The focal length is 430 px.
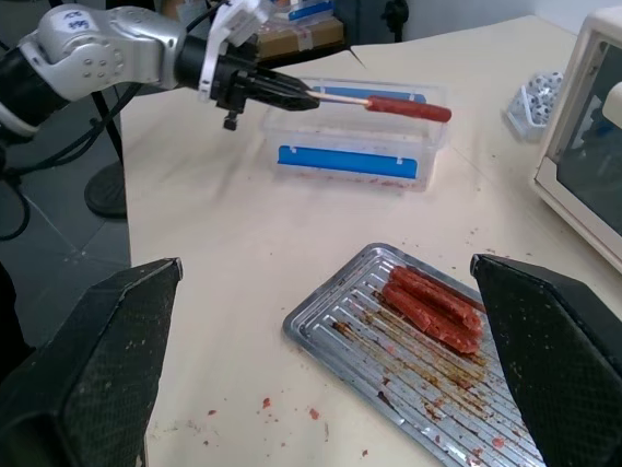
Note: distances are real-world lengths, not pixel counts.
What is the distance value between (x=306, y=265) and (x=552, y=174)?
0.808 ft

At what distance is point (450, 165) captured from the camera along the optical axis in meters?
0.505

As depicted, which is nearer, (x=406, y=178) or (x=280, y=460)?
(x=280, y=460)

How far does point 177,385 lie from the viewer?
13.06 inches

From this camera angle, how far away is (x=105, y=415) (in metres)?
0.063

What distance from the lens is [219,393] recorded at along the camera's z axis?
1.071 feet

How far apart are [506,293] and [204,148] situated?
523 mm

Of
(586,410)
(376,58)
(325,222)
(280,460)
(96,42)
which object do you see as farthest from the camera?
(376,58)

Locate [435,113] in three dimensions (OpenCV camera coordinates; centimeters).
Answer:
(13.3, -12.9, 46.3)

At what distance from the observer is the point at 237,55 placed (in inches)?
15.51

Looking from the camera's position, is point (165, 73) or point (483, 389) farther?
point (165, 73)

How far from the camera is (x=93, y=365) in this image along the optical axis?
0.060 metres

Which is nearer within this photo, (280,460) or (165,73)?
(280,460)

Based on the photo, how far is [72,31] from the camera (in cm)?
33.7

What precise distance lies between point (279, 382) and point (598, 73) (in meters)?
0.346

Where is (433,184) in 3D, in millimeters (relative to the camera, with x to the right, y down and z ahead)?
(136, -55, 484)

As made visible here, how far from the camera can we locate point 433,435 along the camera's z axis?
0.939ft

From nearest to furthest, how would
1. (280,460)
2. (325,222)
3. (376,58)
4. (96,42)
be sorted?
(280,460), (96,42), (325,222), (376,58)

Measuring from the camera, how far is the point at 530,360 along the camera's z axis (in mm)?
78

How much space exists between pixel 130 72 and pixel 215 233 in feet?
0.564

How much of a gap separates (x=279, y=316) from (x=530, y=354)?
1.003ft

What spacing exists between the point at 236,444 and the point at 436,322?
0.172 meters

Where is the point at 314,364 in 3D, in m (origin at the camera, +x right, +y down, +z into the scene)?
(0.002, 0.103, 0.338)
